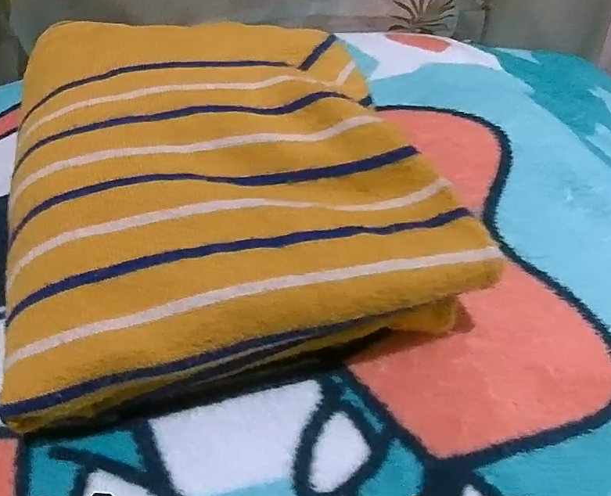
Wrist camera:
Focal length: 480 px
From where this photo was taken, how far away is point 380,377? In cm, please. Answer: Around 20.2 centimetres.
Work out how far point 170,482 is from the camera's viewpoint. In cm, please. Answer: Its depth is about 16.2 centimetres.
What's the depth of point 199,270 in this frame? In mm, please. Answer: Estimated at 171 millimetres.
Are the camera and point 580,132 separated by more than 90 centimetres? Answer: No
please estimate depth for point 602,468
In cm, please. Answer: 18.1 centimetres or so.
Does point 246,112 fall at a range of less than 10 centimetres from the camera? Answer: No
